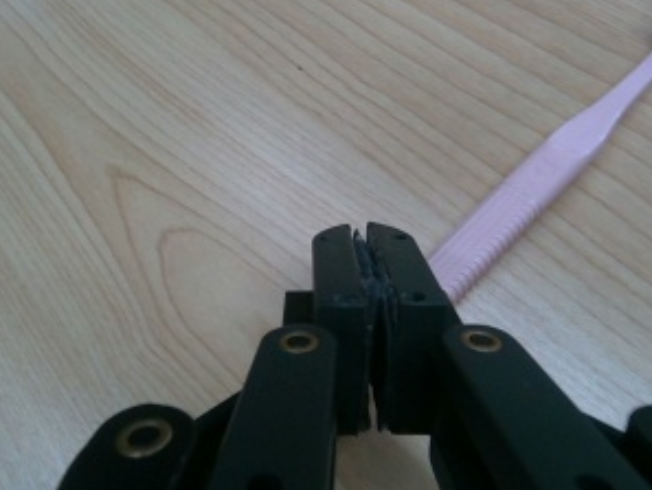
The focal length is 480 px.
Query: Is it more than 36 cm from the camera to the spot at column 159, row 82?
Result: no
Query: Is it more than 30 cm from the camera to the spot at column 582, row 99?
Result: no
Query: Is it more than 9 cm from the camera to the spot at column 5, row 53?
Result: yes
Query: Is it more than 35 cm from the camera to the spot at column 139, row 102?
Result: no
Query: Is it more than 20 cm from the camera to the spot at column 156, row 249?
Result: no
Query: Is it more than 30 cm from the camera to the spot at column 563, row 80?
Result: no
